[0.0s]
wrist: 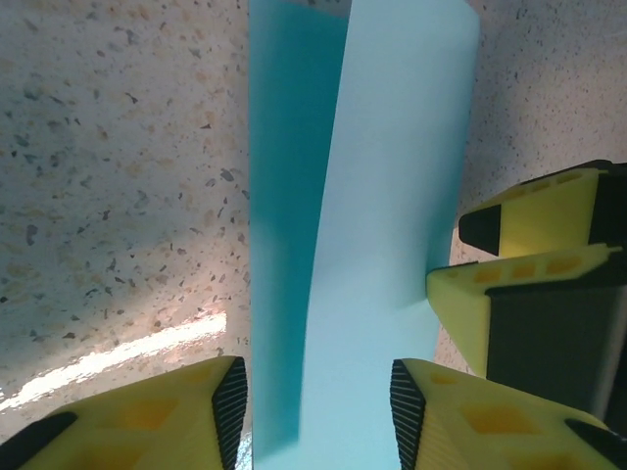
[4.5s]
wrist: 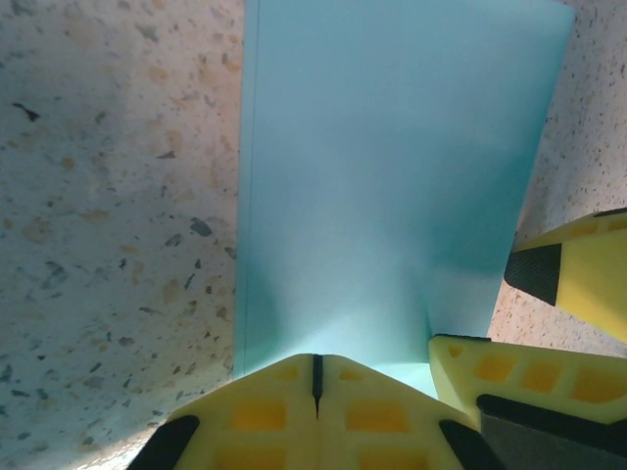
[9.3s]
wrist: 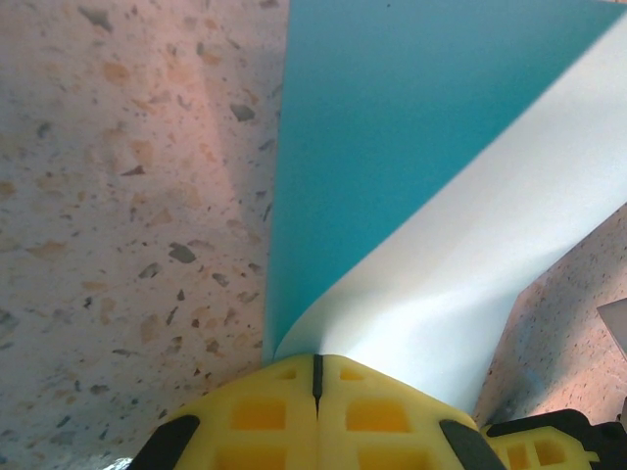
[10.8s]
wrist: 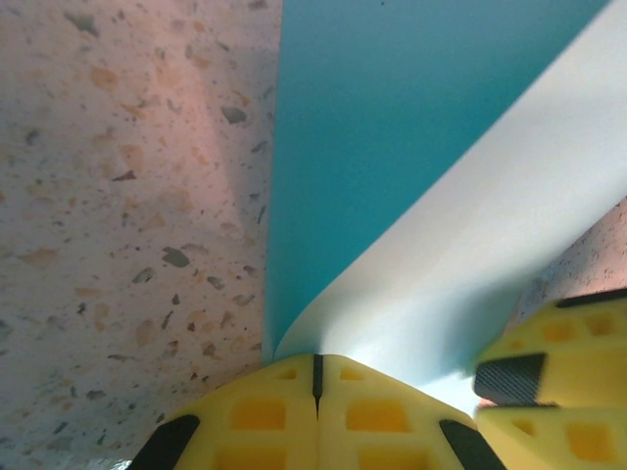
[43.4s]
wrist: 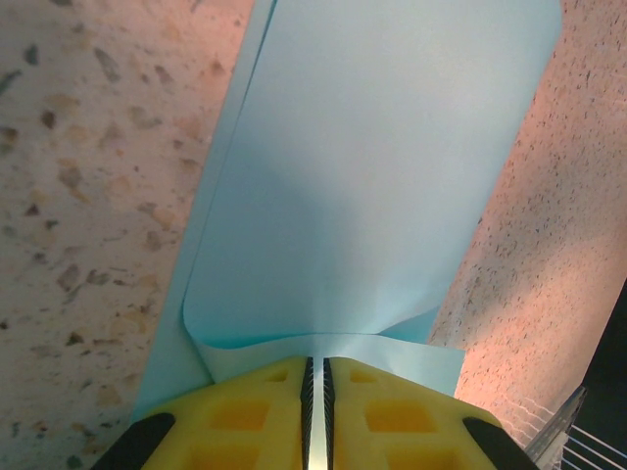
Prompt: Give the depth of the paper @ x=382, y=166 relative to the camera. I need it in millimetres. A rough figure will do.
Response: I'd estimate 90 mm.

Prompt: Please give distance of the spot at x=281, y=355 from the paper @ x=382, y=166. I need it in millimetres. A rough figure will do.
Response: About 50 mm.

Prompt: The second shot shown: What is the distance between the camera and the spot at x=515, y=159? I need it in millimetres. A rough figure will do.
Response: Approximately 138 mm.

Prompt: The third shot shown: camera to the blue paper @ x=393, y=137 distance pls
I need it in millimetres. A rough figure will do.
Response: Looks like 83 mm.

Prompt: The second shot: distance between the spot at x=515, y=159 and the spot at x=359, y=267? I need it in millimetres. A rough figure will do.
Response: Roughly 77 mm in a straight line.

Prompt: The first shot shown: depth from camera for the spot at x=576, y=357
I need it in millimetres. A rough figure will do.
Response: The camera is 112 mm from the spot at x=576, y=357.

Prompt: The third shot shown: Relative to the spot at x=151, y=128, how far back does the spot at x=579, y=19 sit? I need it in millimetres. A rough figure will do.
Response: Depth difference is 48 mm.

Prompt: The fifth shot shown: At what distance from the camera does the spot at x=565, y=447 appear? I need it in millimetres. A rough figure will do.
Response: Maybe 546 mm.

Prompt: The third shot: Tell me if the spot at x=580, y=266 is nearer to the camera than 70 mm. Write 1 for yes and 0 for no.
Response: 0

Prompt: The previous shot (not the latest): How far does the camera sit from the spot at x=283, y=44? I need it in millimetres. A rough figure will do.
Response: It's 65 mm away.

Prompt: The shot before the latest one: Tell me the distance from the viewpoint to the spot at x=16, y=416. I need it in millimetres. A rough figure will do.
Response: I'd estimate 60 mm.

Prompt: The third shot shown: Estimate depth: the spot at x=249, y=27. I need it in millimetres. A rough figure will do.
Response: Around 61 mm.

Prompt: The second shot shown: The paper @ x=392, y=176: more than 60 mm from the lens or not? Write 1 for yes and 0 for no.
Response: 1

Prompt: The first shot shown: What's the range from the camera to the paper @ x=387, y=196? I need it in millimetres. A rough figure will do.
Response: 154 mm.

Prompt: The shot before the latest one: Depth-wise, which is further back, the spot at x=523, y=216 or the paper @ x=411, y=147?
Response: The spot at x=523, y=216 is further away.

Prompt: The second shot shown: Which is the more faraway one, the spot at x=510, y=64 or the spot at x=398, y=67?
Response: That would be the spot at x=510, y=64.

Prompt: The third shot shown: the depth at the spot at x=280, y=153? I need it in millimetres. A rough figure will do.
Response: 71 mm, roughly.

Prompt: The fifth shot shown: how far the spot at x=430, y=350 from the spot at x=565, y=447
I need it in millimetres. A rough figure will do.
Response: About 585 mm apart.

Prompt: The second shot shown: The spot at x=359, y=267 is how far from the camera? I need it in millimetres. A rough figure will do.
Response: Depth: 109 mm.

